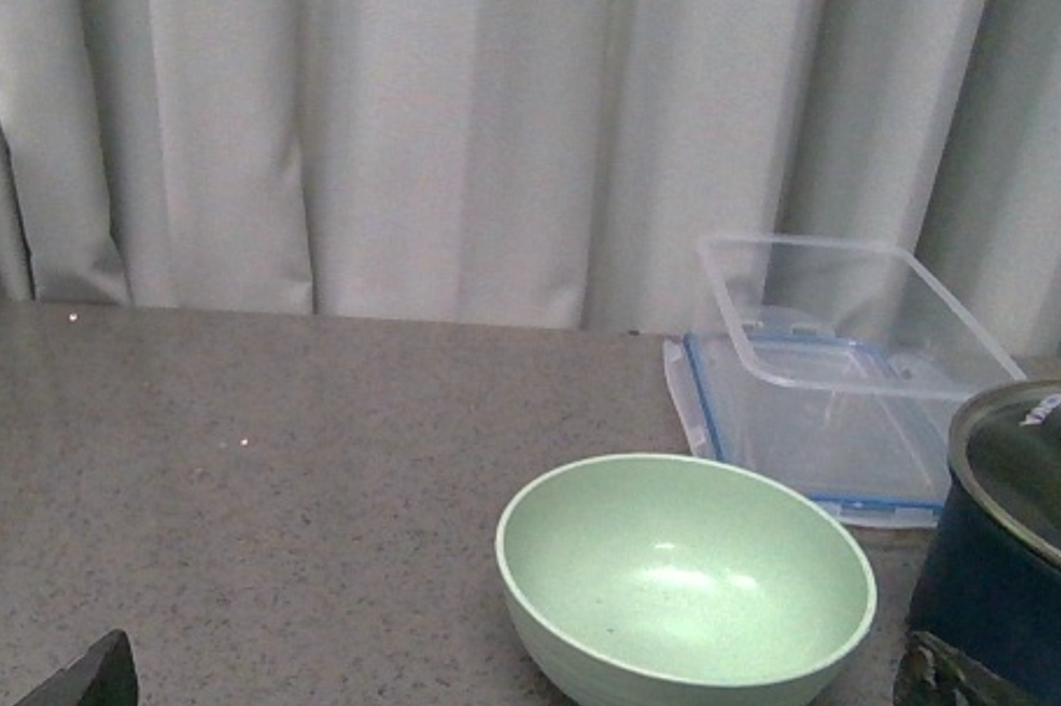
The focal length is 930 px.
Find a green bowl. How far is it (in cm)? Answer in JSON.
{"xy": [686, 592], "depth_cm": 39.7}
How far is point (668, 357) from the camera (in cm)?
61.5
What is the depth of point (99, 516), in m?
0.467
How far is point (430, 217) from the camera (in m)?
0.634
